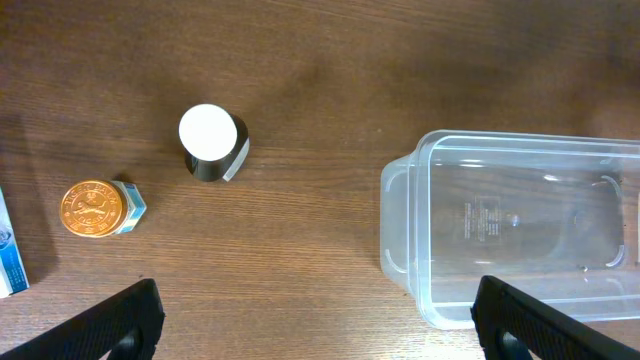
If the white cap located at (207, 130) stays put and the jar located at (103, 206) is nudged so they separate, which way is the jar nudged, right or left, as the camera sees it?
Left

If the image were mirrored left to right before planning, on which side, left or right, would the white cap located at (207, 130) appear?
Right

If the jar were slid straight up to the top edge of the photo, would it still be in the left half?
Yes

